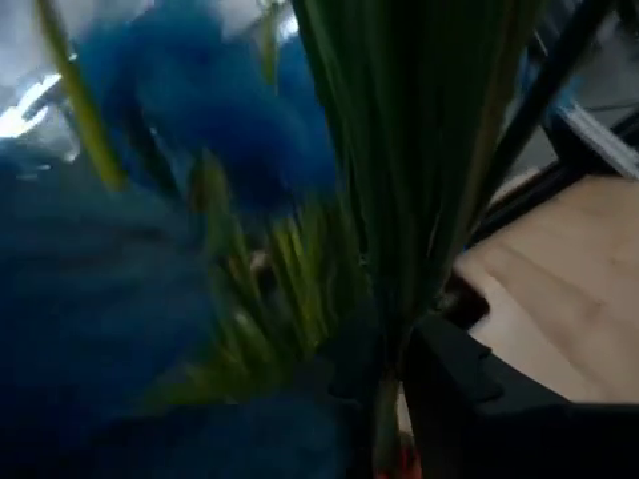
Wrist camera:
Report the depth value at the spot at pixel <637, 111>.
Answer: About 22.5 in.
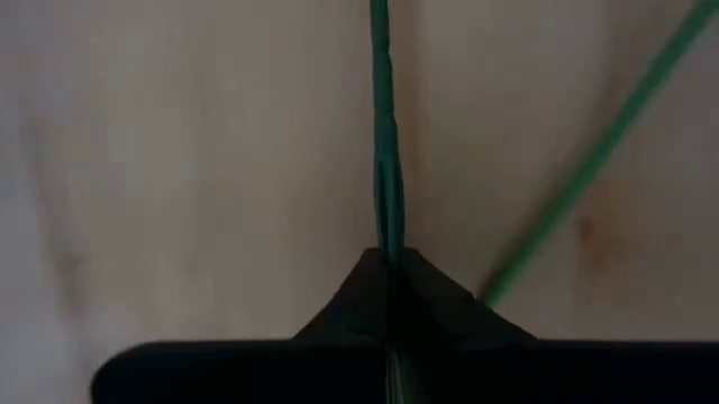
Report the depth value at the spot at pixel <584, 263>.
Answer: About 4.4 in.
